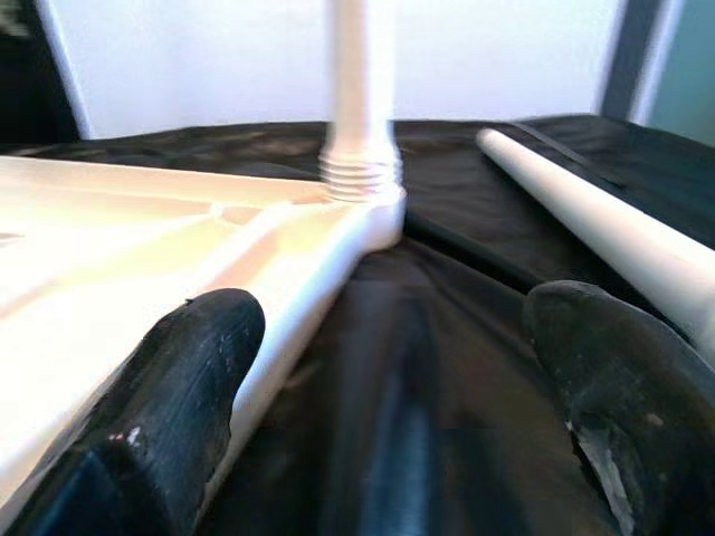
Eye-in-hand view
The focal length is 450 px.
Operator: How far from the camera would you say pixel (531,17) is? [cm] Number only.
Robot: 64.4
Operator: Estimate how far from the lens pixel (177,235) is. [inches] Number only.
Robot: 10.7
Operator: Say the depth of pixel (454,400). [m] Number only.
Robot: 0.169
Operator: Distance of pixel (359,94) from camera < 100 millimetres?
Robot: no
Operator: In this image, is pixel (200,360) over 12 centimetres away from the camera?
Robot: no
